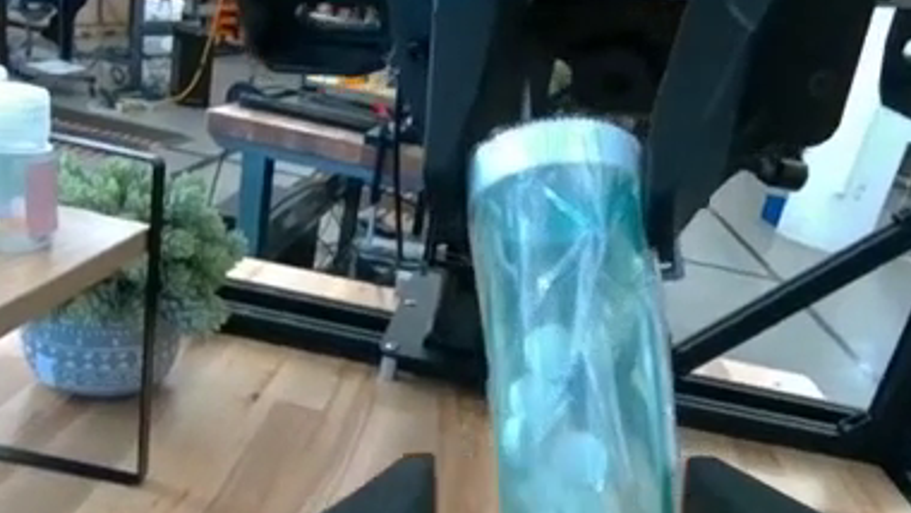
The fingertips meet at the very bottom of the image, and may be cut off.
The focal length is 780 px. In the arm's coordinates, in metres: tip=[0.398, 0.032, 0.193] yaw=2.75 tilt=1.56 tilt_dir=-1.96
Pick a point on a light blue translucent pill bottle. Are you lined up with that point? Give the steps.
Light blue translucent pill bottle: pixel (569, 365)
Going straight down, the gripper lands at: (576, 494)
Error right in the picture ≈ -0.006 m
Error up in the picture ≈ 0.001 m
Picture right, in the arm's axes = (cos(yaw), sin(yaw)) = (cos(2.75), sin(2.75)) = (-0.924, 0.382)
Picture up, in the arm's axes = (-sin(yaw), cos(yaw)) = (-0.382, -0.924)
Move = error right × picture right + error up × picture up = -0.006 × (-0.924, 0.382) + 0.001 × (-0.382, -0.924) = (0.005, -0.003) m
New position = tip + move = (0.398, 0.032) + (0.005, -0.003) = (0.403, 0.029) m
Distance to move = √(0.005² + (-0.003)²) = 0.006 m
Lined up (within 0.02 m)? 0.006 < 0.02, so yes
